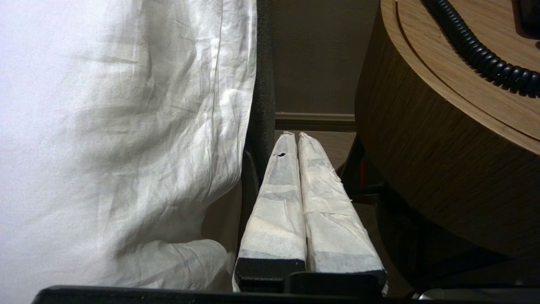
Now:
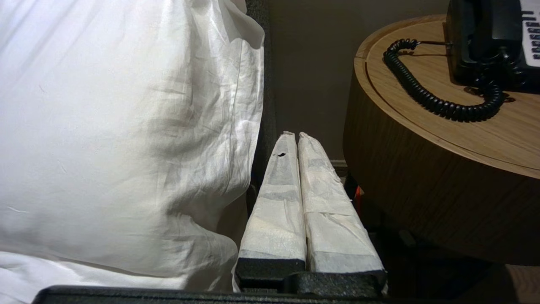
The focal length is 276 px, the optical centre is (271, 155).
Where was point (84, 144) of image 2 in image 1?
out of view
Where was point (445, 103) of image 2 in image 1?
[515, 69]
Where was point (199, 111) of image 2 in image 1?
[164, 84]
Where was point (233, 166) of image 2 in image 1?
[217, 158]
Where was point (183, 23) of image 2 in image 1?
out of view
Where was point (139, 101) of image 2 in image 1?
[59, 81]
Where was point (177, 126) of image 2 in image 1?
[127, 115]
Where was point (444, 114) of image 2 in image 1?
[509, 85]
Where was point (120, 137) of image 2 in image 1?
[28, 145]
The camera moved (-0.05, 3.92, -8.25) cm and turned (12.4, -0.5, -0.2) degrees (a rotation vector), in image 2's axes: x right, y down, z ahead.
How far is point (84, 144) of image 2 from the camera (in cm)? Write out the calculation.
Same point in image 1: out of view, so can't triangulate
Estimated depth ~ 21.4 cm
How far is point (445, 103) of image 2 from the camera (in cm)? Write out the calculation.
Same point in image 1: (515, 69)
Lens distortion: small
Corrected for the turn = (515, 69) rotated by (-12.4, 0.5, 0.2) degrees = (509, 132)
Shift in x = 509 - 445 = 64 px
Pixels from centre = 509 - 271 = 238 px
Depth = (focal length * move right - pixels from centre * move ahead) / shift = (276 * (-0.05) - 238 * (-8.25)) / 64 = (-13.8 - (-1963.5)) / 64 = 1949.7 / 64 = 30.5 cm
